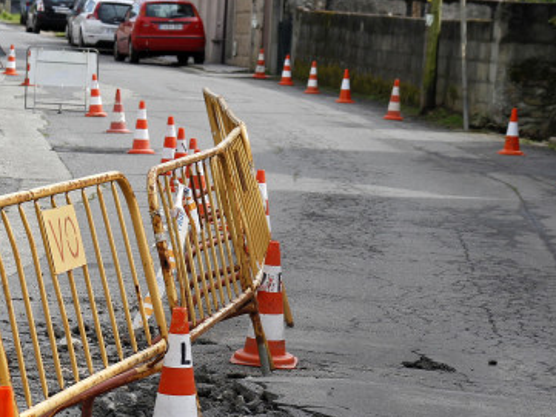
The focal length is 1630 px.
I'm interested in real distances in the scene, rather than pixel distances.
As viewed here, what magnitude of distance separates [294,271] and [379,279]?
2.08 ft

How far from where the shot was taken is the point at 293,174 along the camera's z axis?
1876cm

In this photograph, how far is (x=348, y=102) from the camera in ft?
106

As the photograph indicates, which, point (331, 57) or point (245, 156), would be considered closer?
point (245, 156)

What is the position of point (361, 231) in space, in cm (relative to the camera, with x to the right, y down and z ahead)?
(74, 21, 1465)

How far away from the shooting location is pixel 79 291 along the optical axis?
1061 cm

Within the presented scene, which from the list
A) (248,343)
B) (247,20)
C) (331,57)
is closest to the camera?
(248,343)

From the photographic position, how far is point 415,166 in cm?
2073

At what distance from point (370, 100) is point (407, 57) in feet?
5.95

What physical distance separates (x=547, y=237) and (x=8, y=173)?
591 centimetres

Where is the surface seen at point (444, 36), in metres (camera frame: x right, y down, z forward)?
(2.99, -3.11, 30.04)

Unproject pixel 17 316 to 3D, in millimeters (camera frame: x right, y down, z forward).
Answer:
(-1564, 646, 9696)

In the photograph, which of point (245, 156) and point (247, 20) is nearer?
point (245, 156)

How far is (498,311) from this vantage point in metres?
11.1

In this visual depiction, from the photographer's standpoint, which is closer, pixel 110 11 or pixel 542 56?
pixel 542 56

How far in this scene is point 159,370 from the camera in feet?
24.3

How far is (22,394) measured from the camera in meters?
7.54

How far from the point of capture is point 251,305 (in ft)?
28.1

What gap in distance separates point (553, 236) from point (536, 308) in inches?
157

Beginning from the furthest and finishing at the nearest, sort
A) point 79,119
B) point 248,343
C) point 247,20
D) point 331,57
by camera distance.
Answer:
point 247,20 > point 331,57 > point 79,119 > point 248,343

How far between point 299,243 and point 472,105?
583 inches

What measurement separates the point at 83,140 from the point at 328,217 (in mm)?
6946

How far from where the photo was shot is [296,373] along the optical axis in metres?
8.61
